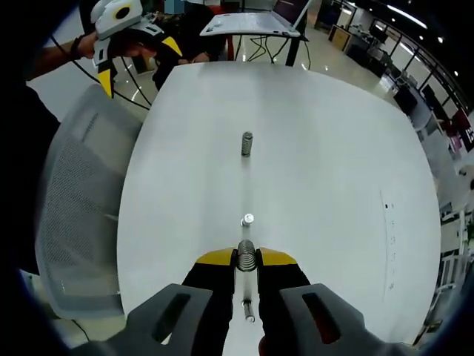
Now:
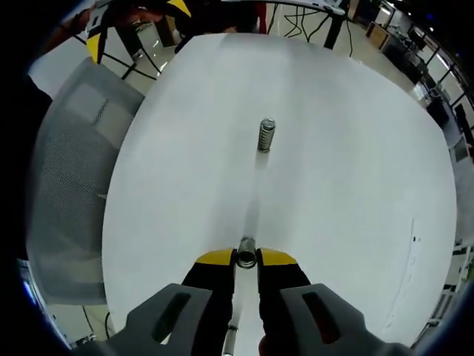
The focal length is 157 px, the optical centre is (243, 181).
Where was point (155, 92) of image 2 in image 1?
[151, 118]
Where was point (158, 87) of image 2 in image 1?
[153, 114]
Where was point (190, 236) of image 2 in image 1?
[199, 229]
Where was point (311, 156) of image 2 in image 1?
[283, 156]
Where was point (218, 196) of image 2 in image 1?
[218, 194]
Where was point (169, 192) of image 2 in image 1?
[178, 197]
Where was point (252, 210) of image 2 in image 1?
[245, 200]
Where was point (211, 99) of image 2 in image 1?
[200, 122]
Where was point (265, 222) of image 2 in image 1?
[256, 208]
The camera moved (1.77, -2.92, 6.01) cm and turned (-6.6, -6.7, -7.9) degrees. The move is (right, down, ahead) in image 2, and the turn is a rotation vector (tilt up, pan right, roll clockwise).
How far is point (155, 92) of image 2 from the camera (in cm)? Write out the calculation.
Same point in image 1: (151, 118)
Lens distortion: too large to triangulate
Depth by eye ≈ 23.6 cm
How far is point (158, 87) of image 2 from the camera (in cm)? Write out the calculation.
Same point in image 1: (153, 114)
Lens distortion: too large to triangulate
Depth by eye ≈ 24.0 cm
